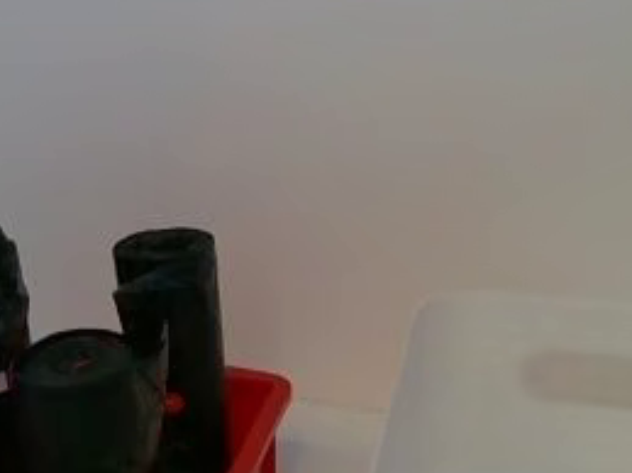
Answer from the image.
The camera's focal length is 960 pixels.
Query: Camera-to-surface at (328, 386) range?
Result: 629 millimetres
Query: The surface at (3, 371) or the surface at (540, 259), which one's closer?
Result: the surface at (3, 371)
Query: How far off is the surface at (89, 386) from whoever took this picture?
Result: 322 millimetres
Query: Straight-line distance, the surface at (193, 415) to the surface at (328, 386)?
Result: 186 millimetres
